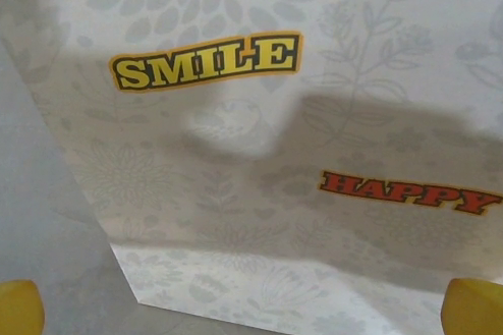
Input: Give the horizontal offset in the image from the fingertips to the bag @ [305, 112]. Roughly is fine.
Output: 0.01 metres right
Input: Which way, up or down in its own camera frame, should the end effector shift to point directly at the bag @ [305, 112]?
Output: up
